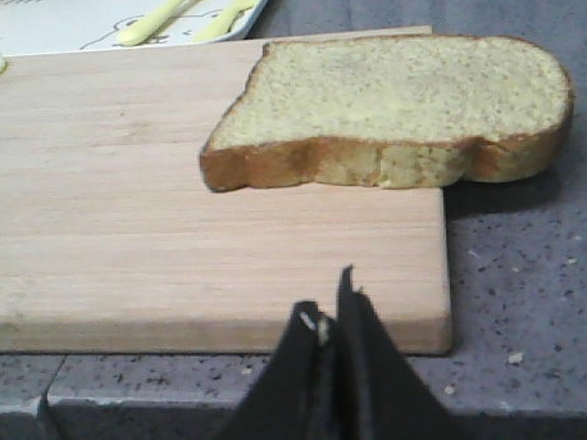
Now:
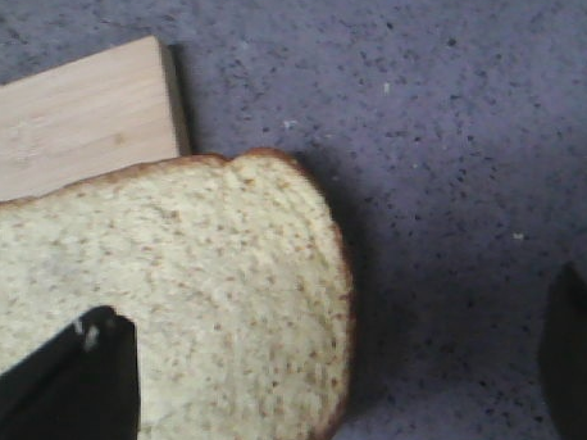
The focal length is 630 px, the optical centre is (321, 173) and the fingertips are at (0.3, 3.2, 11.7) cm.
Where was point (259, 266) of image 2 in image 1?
[496, 72]
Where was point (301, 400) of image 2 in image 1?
[519, 121]
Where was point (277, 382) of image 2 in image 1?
[501, 112]
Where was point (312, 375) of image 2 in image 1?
[530, 113]
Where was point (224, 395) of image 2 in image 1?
[456, 110]
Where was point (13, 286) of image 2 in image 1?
[308, 65]
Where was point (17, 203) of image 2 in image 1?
[324, 41]
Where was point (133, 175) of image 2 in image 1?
[411, 37]
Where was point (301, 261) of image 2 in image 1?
[531, 75]
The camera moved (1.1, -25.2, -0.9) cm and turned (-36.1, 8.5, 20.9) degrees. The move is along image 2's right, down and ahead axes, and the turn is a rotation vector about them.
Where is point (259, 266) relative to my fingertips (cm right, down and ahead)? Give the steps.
Match in image 1: (496, 72)
Lens distortion: small
Corrected for the turn = (496, 72) rotated by (36.1, -8.5, -20.9) degrees = (291, -511)
Disparity in y = -511 - 266 = -777 px
Pixels from centre = -511 - 173 = -684 px
Depth = (focal length * move down - pixels from centre * move ahead) / disparity = (630 * (-25.2) - (-684) * (-0.9)) / (-777) = (-15876 - 615.6) / (-777) = -16491.6 / (-777) = 21.2 cm
Right of the camera = (x - centre x) * depth / focal length = (259 - 321) * 21.2 / 630 = -2.1 cm
Down from the camera = (y - centre y) * depth / focal length = (266 - 173) * 21.2 / 630 = 3.1 cm
Offset = (right, down, depth) - fingertips = (-2.1, 3.1, 21.2) - (0.3, 3.2, 11.7) = (-2.4, -0.1, 9.5) cm
Between the fingers? no
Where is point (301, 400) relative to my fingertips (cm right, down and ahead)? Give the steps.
Match in image 1: (519, 121)
Lens distortion: small
Corrected for the turn = (519, 121) rotated by (36.1, -8.5, -20.9) degrees = (340, -432)
Disparity in y = -432 - 400 = -832 px
Pixels from centre = -432 - 173 = -605 px
Depth = (focal length * move down - pixels from centre * move ahead) / disparity = (630 * (-25.2) - (-605) * (-0.9)) / (-832) = (-15876 - 544.5) / (-832) = -16420.5 / (-832) = 19.7 cm
Right of the camera = (x - centre x) * depth / focal length = (301 - 321) * 19.7 / 630 = -0.6 cm
Down from the camera = (y - centre y) * depth / focal length = (400 - 173) * 19.7 / 630 = 7.1 cm
Offset = (right, down, depth) - fingertips = (-0.6, 7.1, 19.7) - (0.3, 3.2, 11.7) = (-0.9, 3.9, 8.0) cm
Between the fingers? no
